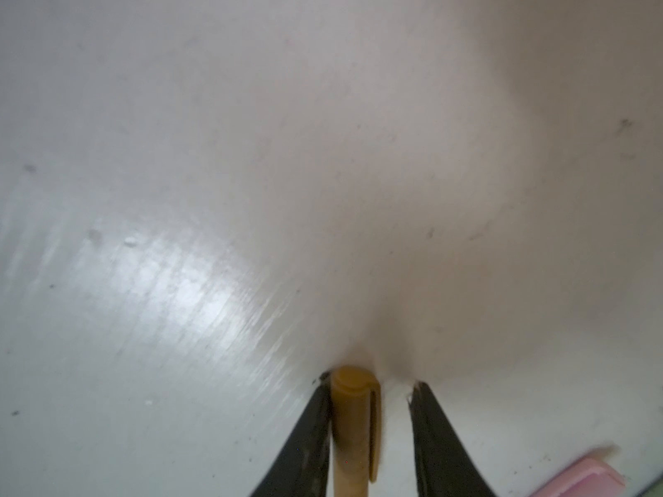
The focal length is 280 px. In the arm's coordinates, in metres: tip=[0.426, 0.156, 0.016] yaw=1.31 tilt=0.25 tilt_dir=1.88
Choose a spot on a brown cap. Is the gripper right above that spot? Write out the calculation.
Brown cap: pixel (351, 421)
Spot straight below the gripper: (368, 400)
Error right in the image ≈ -0.007 m
Error up in the image ≈ 0.000 m
Image right, in the arm's axes = (cos(yaw), sin(yaw)) = (cos(1.31), sin(1.31)) = (0.258, 0.966)
Image up, in the arm's axes = (-sin(yaw), cos(yaw)) = (-0.966, 0.258)
Move = error right × image right + error up × image up = -0.007 × (0.258, 0.966) + 0.000 × (-0.966, 0.258) = (-0.002, -0.007) m
Target = tip + move = (0.426, 0.156) + (-0.002, -0.007) = (0.424, 0.149) m
Length of the move = √((-0.002)² + (-0.007)²) = 0.007 m
Lined up (within 0.02 m)? 0.007 < 0.02, so yes
